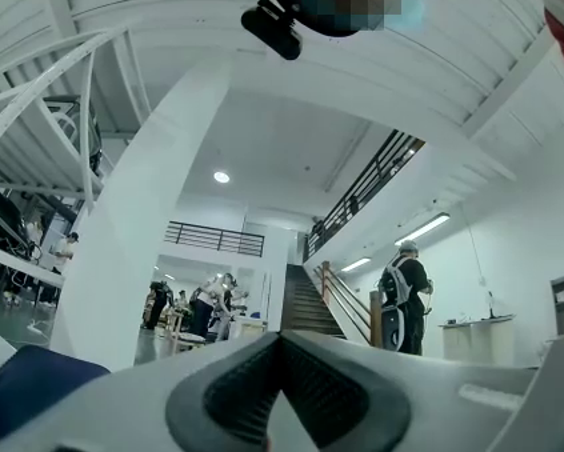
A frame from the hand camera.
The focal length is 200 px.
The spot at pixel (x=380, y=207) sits 324.1 centimeters from the camera.
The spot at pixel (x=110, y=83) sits 70.0 centimeters from the camera.
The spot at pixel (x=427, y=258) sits 341.6 centimeters from the camera.
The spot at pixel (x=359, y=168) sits 429.3 centimeters from the camera.
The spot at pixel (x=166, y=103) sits 82.7 centimeters from the camera.
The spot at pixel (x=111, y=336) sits 50.0 centimeters from the camera.
